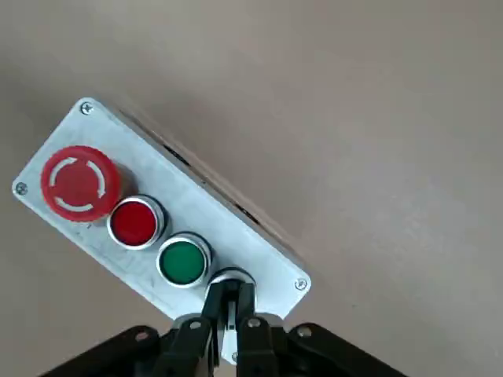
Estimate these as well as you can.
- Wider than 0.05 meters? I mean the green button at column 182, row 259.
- Nope
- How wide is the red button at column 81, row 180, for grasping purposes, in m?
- 0.039 meters
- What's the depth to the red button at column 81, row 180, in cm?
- 15.0 centimeters
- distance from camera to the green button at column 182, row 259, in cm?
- 16.2 centimeters
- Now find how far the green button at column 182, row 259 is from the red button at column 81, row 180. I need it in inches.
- 2.5 inches
